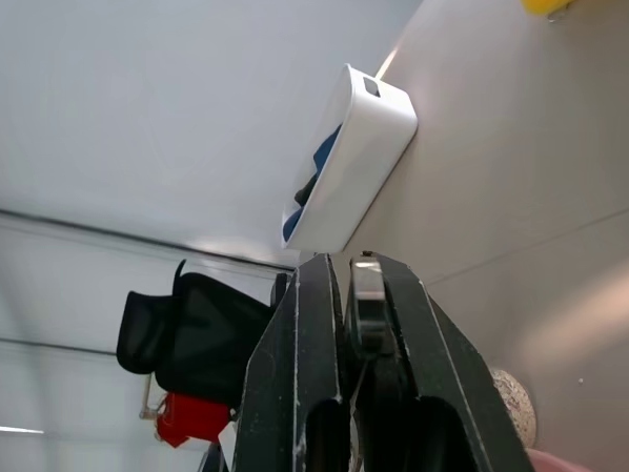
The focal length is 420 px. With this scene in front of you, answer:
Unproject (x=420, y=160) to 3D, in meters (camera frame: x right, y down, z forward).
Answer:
(0.112, -0.080, 0.448)

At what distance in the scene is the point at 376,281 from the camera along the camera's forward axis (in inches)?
2.81

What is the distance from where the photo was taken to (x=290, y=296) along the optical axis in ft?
0.24

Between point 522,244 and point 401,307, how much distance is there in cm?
23.7

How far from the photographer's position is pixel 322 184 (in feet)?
1.72

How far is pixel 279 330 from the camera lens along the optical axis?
69 millimetres

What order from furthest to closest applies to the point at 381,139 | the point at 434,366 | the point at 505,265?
the point at 381,139, the point at 505,265, the point at 434,366

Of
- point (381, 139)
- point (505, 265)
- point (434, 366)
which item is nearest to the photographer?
point (434, 366)

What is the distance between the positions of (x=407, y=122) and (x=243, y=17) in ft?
1.64

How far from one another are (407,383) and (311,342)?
15 mm

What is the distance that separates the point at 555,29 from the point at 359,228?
1.094ft

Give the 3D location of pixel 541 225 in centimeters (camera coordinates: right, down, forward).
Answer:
(14.0, -0.6, 26.2)

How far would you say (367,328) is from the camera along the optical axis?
0.06 m

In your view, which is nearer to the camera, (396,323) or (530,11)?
(396,323)

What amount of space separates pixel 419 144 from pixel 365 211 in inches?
5.31

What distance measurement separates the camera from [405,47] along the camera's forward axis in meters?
0.55

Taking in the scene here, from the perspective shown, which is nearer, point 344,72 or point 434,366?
point 434,366

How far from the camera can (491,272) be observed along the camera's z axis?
29.7 centimetres

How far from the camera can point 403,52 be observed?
1.817 feet

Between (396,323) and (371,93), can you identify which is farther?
(371,93)

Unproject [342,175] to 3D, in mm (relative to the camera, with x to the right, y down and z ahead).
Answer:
(34, -74, 513)

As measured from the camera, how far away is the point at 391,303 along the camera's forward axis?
72 millimetres

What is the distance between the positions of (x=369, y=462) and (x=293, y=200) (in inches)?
23.54
